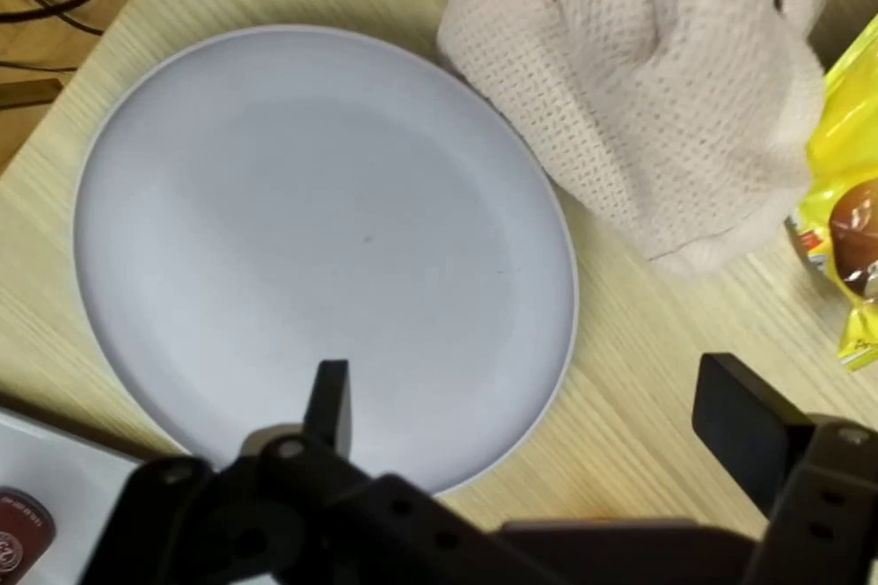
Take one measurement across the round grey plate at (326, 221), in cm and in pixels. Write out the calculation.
Physical size ~ 26.3 cm
Edge pixels: (72, 220), (578, 288)
Size in the image = sqrt((578 - 72)**2 + (288 - 220)**2) = 511 px
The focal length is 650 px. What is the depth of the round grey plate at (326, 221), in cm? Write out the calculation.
Distance = focal length * physical size / size in the image = 650 * 26.3 / 511 = 33.5 cm
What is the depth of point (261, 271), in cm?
33.9
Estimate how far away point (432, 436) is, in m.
0.362
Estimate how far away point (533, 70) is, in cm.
26.1
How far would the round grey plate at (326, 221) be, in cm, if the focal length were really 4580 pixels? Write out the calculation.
Distance = focal length * physical size / size in the image = 4580 * 26.3 / 511 = 235.7 cm
